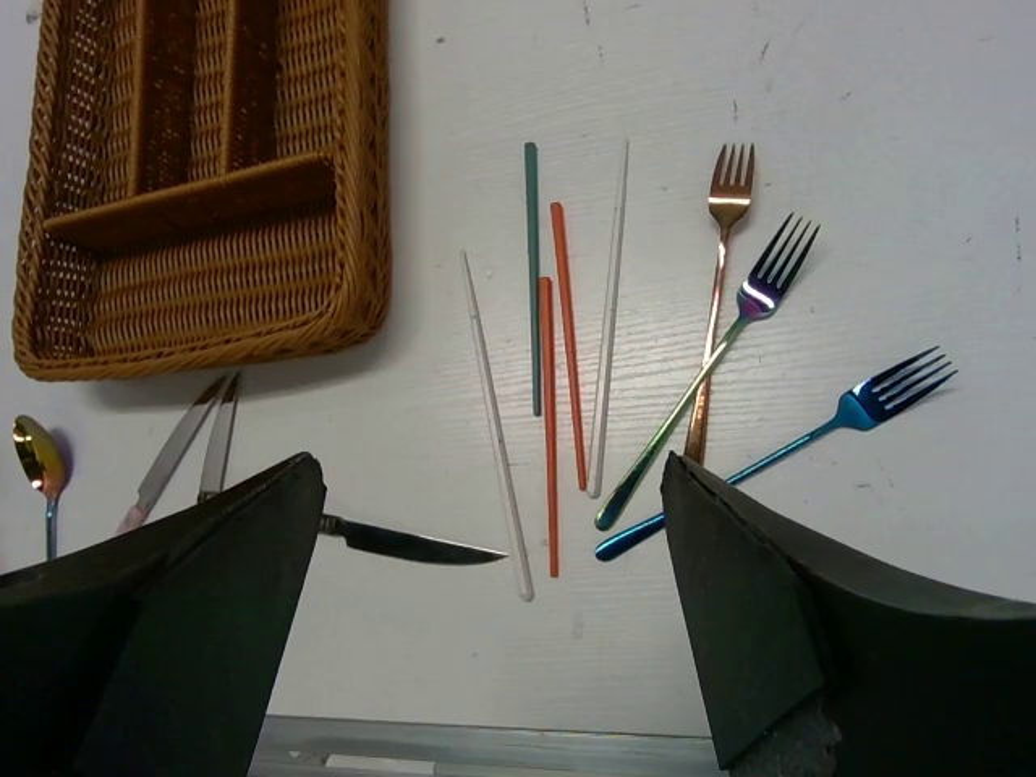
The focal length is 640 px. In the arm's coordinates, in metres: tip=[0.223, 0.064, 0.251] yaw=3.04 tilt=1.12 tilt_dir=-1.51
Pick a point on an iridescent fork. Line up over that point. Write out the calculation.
Iridescent fork: at (761, 295)
Spot straight below the gripper: (635, 507)
Gap right in the image ≈ 0.077 m
Gap up in the image ≈ 0.120 m
Image right, in the arm's axes = (cos(yaw), sin(yaw)) = (cos(3.04), sin(3.04)) = (-0.995, 0.101)
Image up, in the arm's axes = (-sin(yaw), cos(yaw)) = (-0.101, -0.995)
Move = gap right * image right + gap up * image up = 0.077 * (-0.995, 0.101) + 0.120 * (-0.101, -0.995) = (-0.089, -0.112) m
Target = tip + move = (0.223, 0.064) + (-0.089, -0.112) = (0.134, -0.048) m
Length of the move = sqrt((-0.089)^2 + (-0.112)^2) = 0.143 m
Lined up before moving (within 0.02 m)? 0.143 >= 0.02, so no
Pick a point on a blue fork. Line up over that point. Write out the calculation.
Blue fork: at (904, 384)
Spot straight below the gripper: (635, 507)
Gap right in the image ≈ 0.147 m
Gap up in the image ≈ 0.064 m
Image right, in the arm's axes = (cos(yaw), sin(yaw)) = (cos(3.04), sin(3.04)) = (-0.995, 0.101)
Image up, in the arm's axes = (-sin(yaw), cos(yaw)) = (-0.101, -0.995)
Move = gap right * image right + gap up * image up = 0.147 * (-0.995, 0.101) + 0.064 * (-0.101, -0.995) = (-0.153, -0.049) m
Target = tip + move = (0.223, 0.064) + (-0.153, -0.049) = (0.070, 0.015) m
Length of the move = sqrt((-0.153)^2 + (-0.049)^2) = 0.161 m
Lined up before moving (within 0.02 m)? 0.161 >= 0.02, so no
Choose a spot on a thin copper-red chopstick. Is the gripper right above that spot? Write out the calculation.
Thin copper-red chopstick: at (556, 206)
Spot straight below the gripper: (635, 507)
Gap right in the image ≈ -0.045 m
Gap up in the image ≈ 0.195 m
Image right, in the arm's axes = (cos(yaw), sin(yaw)) = (cos(3.04), sin(3.04)) = (-0.995, 0.101)
Image up, in the arm's axes = (-sin(yaw), cos(yaw)) = (-0.101, -0.995)
Move = gap right * image right + gap up * image up = -0.045 * (-0.995, 0.101) + 0.195 * (-0.101, -0.995) = (0.025, -0.199) m
Target = tip + move = (0.223, 0.064) + (0.025, -0.199) = (0.248, -0.135) m
Length of the move = sqrt(0.025^2 + (-0.199)^2) = 0.201 m
Lined up (within 0.02 m)? 0.201 >= 0.02, so no
